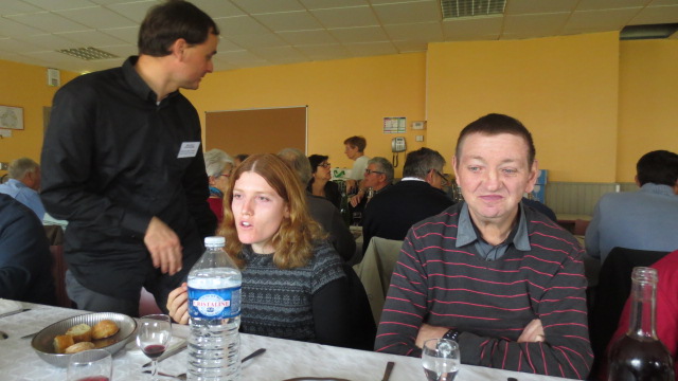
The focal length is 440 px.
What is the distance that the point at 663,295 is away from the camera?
1151 mm

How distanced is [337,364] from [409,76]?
6.35 metres

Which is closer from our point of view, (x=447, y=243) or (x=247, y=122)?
(x=447, y=243)

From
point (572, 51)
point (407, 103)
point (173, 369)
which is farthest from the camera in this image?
point (407, 103)

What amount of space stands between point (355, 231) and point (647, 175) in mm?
2151

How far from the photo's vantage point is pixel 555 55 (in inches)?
234

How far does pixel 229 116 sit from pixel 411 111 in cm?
340

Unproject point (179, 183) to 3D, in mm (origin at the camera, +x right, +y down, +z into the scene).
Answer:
(-706, -30, 1926)

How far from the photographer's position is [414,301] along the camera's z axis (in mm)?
1366

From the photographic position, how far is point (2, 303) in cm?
145

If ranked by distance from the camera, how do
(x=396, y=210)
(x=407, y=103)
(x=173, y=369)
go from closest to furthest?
(x=173, y=369) < (x=396, y=210) < (x=407, y=103)

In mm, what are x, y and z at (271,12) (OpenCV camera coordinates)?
(-797, -2115, 5156)

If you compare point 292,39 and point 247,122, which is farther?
point 247,122

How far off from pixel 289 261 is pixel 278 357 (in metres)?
0.39

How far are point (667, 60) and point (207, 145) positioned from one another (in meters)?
7.47

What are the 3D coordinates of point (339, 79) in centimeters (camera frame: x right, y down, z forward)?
(1, -185, 729)

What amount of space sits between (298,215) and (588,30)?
19.1 feet

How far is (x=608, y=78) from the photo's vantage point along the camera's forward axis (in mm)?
5781

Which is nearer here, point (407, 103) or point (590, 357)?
point (590, 357)

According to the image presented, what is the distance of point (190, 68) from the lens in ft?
6.01

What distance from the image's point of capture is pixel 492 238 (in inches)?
54.7

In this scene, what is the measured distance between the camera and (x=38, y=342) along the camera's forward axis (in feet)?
3.70

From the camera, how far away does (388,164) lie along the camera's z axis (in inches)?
176
